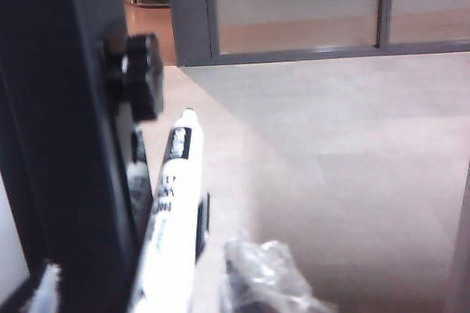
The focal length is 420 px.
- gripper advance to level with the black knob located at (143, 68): 28 mm
